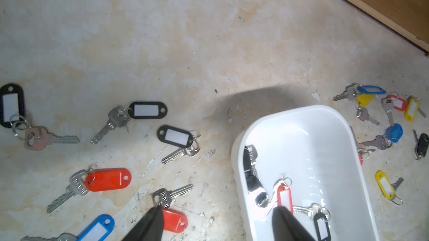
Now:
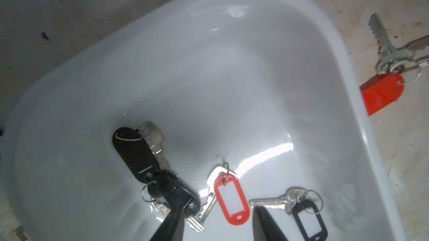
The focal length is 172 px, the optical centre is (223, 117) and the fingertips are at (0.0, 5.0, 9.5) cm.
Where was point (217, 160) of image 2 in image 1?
[281, 175]
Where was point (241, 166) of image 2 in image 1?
[292, 182]
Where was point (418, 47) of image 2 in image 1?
[366, 145]
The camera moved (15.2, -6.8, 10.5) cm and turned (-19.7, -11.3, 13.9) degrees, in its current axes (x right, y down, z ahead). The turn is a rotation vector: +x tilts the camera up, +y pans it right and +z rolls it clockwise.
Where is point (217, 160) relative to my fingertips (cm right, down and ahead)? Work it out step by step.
Same point in image 1: (281, 175)
Lens distortion: small
Corrected for the turn = (281, 175) rotated by (19.7, 11.3, -13.9) degrees = (325, 96)
Parallax in x = 325 - 217 = 108 px
Pixels from centre = 325 - 223 = 102 px
Depth = (focal length × move right - pixels from centre × move ahead) / parallax = (172 × 15.2 - 102 × 10.5) / 108 = (2614.4 - 1071) / 108 = 1543.4 / 108 = 14.3 cm
Right of the camera ≈ -0.5 cm
Down from the camera ≈ 3.4 cm
Offset = (right, down, depth) - fingertips = (-0.5, 3.4, 14.3) - (0.0, 5.0, 9.5) = (-0.5, -1.6, 4.8) cm
Between the fingers? no
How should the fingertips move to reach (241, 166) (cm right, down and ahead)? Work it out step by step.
Same point in image 1: (292, 182)
Lens distortion: small
Corrected for the turn = (292, 182) rotated by (19.7, 11.3, -13.9) degrees = (338, 101)
Parallax in x = 338 - 241 = 97 px
Pixels from centre = 338 - 223 = 115 px
Depth = (focal length × move right - pixels from centre × move ahead) / parallax = (172 × 15.2 - 115 × 10.5) / 97 = (2614.4 - 1207.5) / 97 = 1406.9 / 97 = 14.5 cm
Right of the camera ≈ 1.5 cm
Down from the camera ≈ 3.9 cm
Offset = (right, down, depth) - fingertips = (1.5, 3.9, 14.5) - (0.0, 5.0, 9.5) = (1.5, -1.1, 5.0) cm
Between the fingers? no
